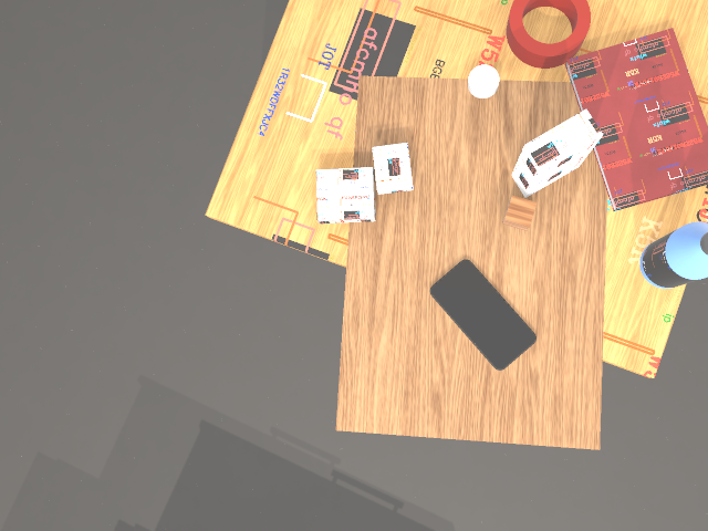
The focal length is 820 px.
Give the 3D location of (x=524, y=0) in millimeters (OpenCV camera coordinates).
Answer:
(241, -373, 1155)

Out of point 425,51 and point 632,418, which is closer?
point 425,51

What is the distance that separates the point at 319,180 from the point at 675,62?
530 millimetres

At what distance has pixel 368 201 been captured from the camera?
1.161 metres

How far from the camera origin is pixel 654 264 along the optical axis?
1.075 m

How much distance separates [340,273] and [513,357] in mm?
790

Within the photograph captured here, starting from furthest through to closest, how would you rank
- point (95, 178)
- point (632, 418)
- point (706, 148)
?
1. point (95, 178)
2. point (632, 418)
3. point (706, 148)

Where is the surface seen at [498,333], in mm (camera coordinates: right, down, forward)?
(201, 95, 1143)

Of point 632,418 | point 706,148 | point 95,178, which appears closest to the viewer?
point 706,148

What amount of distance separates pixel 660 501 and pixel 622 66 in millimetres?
1025

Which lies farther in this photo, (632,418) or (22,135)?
(22,135)

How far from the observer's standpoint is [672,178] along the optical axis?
113.7cm

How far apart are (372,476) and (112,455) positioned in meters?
0.598

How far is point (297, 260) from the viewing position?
189.1 centimetres

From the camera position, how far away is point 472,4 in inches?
47.66

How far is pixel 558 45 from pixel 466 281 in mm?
352

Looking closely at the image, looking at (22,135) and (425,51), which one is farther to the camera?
(22,135)

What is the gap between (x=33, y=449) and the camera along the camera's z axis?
1.896 metres

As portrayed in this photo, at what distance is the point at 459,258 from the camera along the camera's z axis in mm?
1168

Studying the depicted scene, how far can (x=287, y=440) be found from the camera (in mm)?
1845

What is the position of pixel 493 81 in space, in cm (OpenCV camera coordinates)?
(20.0, -26.4, 117.4)

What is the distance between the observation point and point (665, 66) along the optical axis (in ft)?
3.794

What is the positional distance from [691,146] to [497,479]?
923 mm
